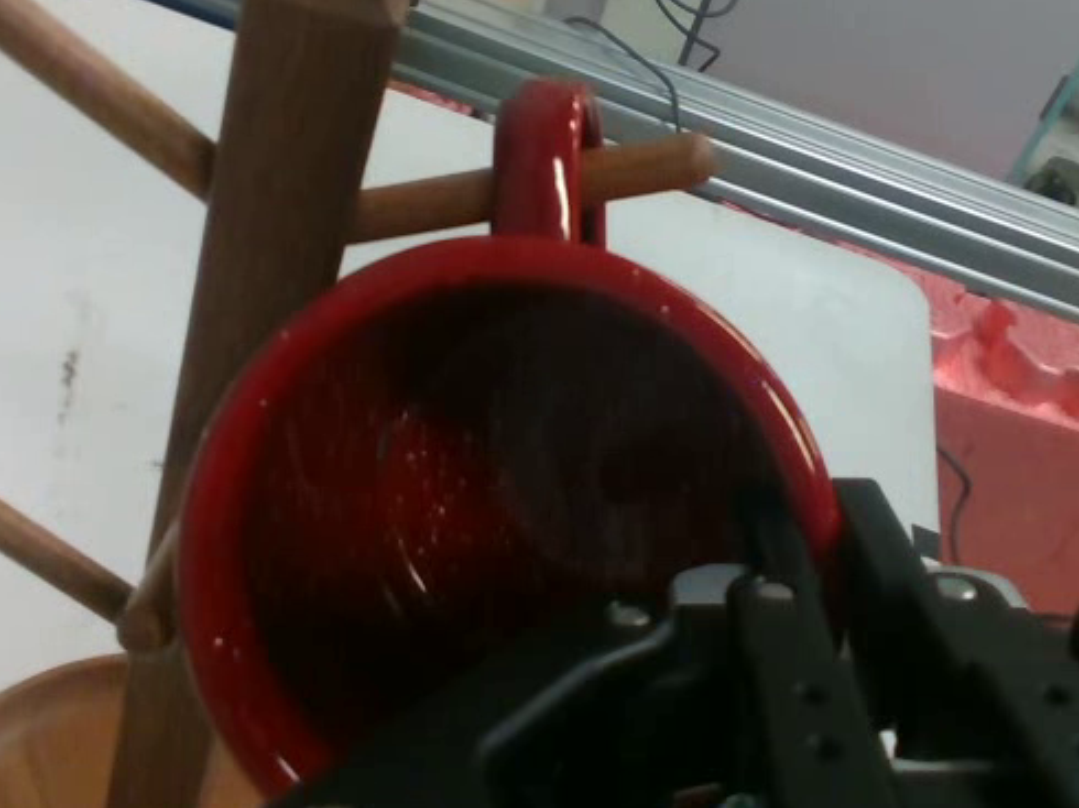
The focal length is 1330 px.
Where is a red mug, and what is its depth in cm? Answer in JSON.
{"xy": [505, 430], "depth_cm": 22.9}
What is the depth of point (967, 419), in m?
1.125
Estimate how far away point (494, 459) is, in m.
0.230
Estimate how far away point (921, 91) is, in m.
1.115
